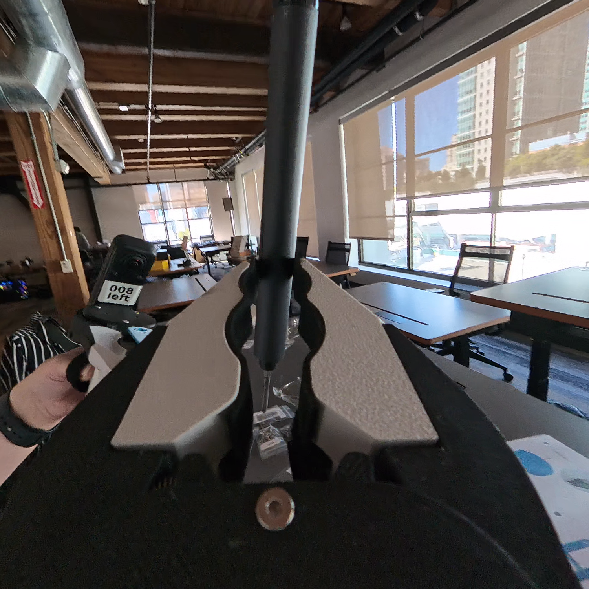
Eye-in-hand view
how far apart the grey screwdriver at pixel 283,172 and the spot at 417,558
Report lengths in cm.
11.8
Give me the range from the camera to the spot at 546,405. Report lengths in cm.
52.3
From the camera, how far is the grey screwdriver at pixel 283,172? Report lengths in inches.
4.9
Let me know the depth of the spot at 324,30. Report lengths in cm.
366.6
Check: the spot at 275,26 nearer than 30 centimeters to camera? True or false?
True
